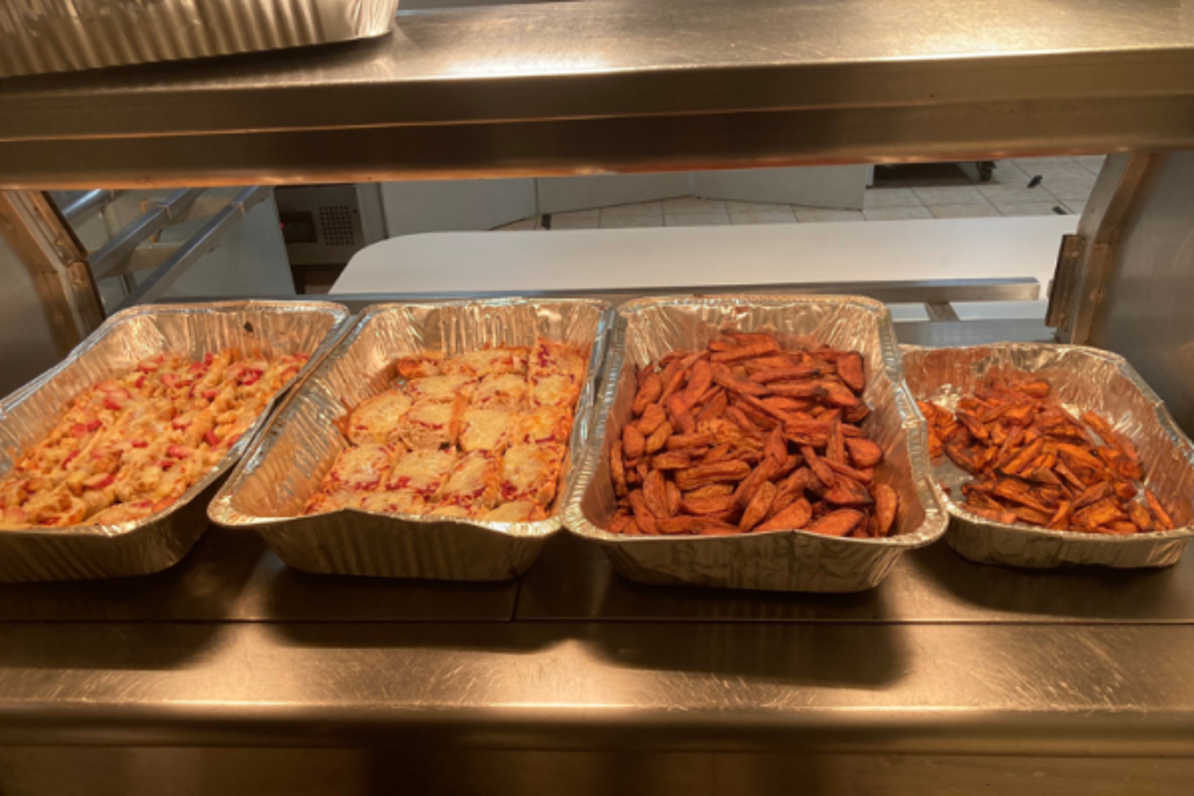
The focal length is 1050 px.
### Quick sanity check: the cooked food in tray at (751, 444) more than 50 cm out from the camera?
Yes

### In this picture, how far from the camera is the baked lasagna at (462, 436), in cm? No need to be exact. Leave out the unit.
113

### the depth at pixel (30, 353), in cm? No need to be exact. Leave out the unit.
129

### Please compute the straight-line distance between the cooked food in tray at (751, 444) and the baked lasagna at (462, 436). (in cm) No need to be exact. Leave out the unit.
31

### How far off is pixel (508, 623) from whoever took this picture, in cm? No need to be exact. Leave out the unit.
95

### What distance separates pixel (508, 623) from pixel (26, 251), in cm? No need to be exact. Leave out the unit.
77

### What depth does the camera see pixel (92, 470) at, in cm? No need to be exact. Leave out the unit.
108

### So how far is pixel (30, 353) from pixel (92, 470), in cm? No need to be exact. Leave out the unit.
31

